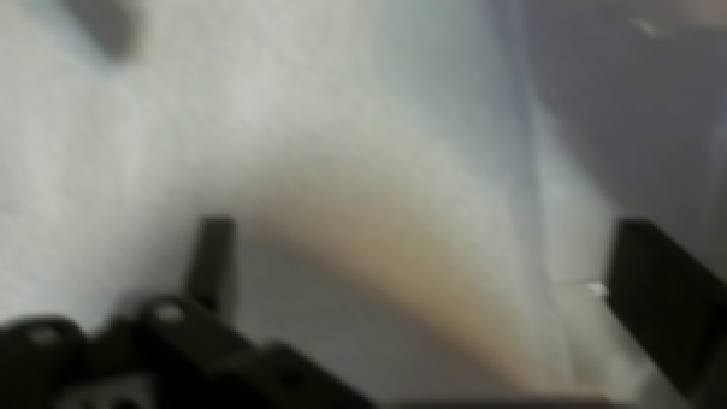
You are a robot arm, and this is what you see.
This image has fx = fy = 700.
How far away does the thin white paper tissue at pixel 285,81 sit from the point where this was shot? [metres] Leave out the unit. 0.175
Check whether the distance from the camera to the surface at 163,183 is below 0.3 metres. yes
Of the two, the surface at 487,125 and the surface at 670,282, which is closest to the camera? surface at 670,282
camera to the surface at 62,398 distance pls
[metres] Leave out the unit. 0.098
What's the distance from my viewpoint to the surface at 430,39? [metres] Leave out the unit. 0.167
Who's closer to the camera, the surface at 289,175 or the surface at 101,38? surface at 101,38
